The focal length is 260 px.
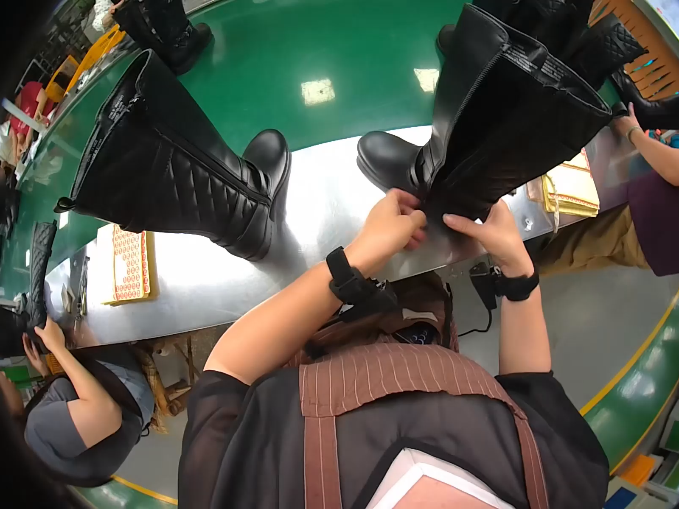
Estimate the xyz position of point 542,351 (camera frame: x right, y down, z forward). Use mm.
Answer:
(294, 148, 276)

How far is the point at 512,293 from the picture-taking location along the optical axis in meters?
0.290

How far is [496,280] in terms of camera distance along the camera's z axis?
1.016 feet

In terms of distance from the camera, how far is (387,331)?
387mm

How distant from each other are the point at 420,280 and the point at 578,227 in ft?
2.197

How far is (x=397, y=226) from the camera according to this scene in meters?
0.273

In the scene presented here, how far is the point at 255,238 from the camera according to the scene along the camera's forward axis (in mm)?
331

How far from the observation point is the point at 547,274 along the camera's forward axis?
0.815 metres

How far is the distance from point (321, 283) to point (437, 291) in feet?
1.096

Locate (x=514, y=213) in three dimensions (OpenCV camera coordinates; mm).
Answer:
(305, -73, 376)

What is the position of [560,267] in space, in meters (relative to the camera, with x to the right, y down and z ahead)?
(0.853, 0.056, 0.743)

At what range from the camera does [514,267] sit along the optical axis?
0.276m

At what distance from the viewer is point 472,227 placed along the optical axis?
0.295 meters

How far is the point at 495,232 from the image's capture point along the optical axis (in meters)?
0.279
